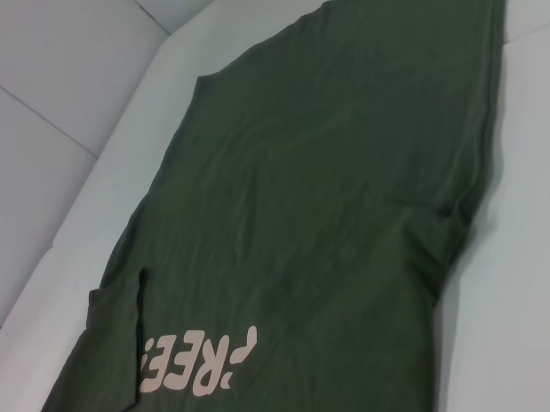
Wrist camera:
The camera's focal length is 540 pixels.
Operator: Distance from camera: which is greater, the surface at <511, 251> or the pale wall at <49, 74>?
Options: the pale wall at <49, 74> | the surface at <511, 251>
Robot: the pale wall at <49, 74>
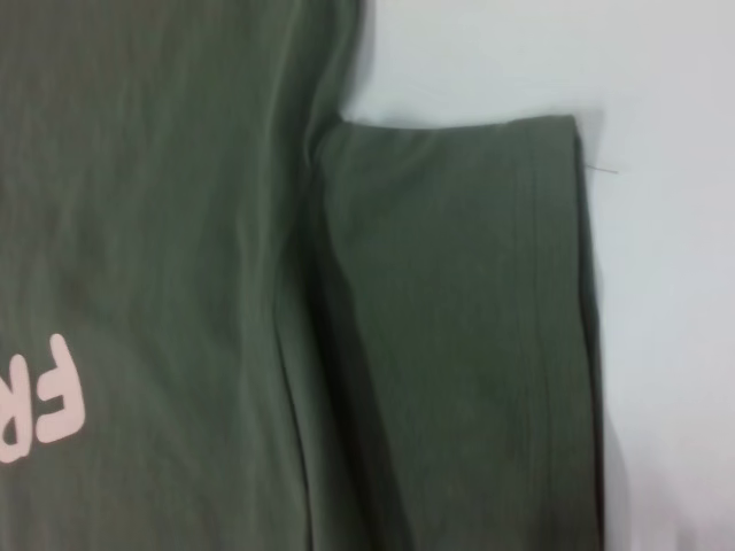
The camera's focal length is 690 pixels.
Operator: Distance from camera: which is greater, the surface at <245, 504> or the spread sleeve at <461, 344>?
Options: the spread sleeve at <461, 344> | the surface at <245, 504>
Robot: the surface at <245, 504>
